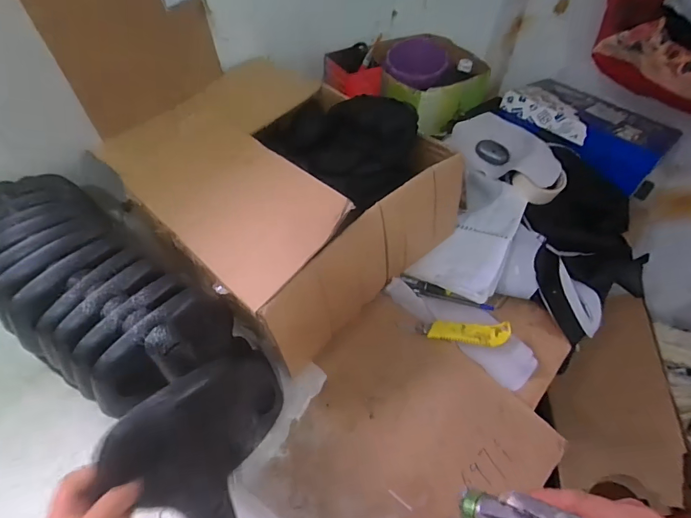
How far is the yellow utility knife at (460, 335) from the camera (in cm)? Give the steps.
Edge pixels: (422, 332), (511, 335)
Real size parallel to the image plane ≈ 14.6 cm
Size in pixels = sqrt((511 - 422)^2 + (335 - 332)^2) = 89 px
Focal length ≈ 410 px
Distance from the camera = focal length * real size / size in pixels = 410 * 14.6 / 89 = 67.3 cm
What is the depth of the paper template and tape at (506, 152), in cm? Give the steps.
Edge pixels: (452, 129), (565, 186)
Real size parallel to the image plane ≈ 27.0 cm
Size in pixels = sqrt((565 - 452)^2 + (186 - 129)^2) = 127 px
Distance from the camera = focal length * real size / size in pixels = 410 * 27.0 / 127 = 87.2 cm
